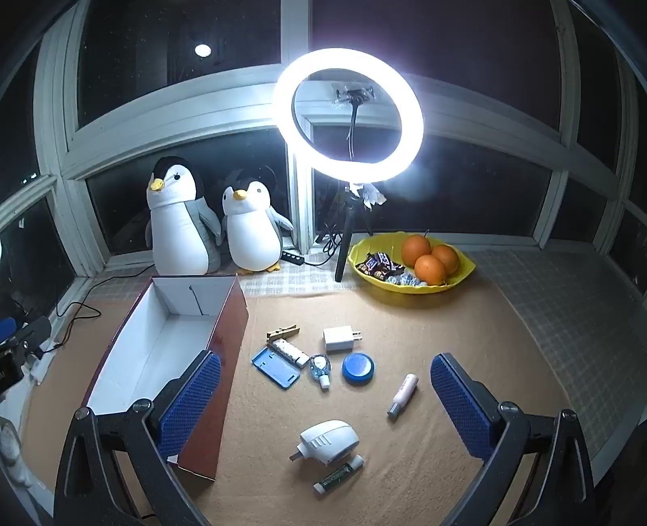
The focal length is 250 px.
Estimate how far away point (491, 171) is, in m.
0.570
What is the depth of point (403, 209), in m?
0.642
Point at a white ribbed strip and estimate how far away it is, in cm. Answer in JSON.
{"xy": [288, 351], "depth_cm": 39.3}
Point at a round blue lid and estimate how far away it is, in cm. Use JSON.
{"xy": [358, 368], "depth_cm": 36.4}
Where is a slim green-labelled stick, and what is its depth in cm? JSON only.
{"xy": [339, 474], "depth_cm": 23.7}
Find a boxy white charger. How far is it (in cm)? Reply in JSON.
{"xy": [342, 339], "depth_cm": 39.9}
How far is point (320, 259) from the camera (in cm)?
61.7
